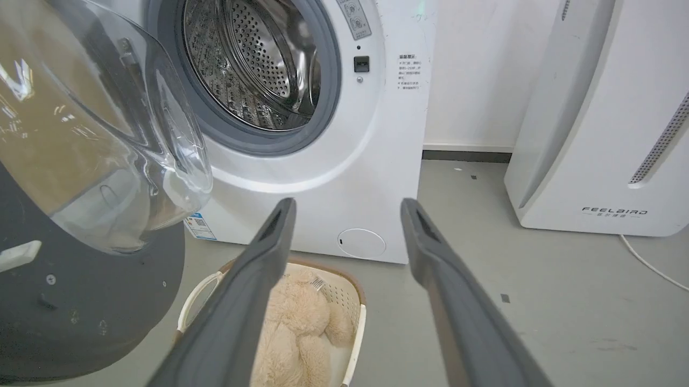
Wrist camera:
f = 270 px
Q: For my depth test, please say which of the point at 375,130 and the point at 341,200 is the farther object.
A: the point at 341,200
Q: Along the viewing direction, how far away is the point at 202,250?
A: 772 millimetres
Q: Find the depth of the point at 619,108.
A: 458 millimetres
Q: Work out which of the point at 245,180 and the point at 367,133 is closer to the camera.
A: the point at 367,133
Q: camera to the point at 372,359 distance pls
A: 513 millimetres
Q: Distance from the point at 619,108 to the point at 375,130?
A: 454 millimetres
